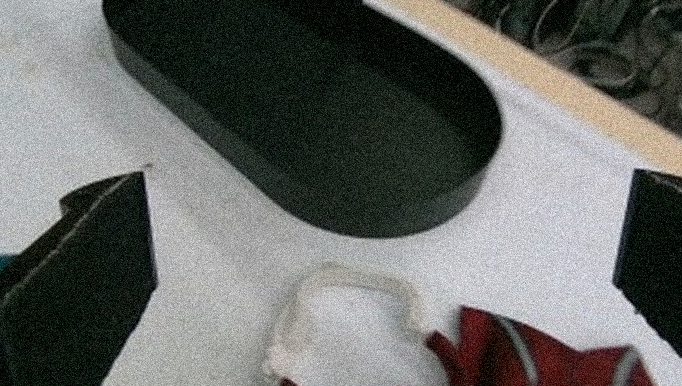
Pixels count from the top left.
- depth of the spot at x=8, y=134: 296 millimeters
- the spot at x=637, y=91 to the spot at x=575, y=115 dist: 1300 millimeters
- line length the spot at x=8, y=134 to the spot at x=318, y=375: 228 millimeters
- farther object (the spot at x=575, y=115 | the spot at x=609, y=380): the spot at x=575, y=115
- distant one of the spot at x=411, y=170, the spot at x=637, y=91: the spot at x=637, y=91
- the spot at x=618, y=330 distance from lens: 253 millimeters
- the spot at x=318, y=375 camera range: 225 millimeters
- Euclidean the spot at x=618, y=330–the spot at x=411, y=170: 132 millimeters
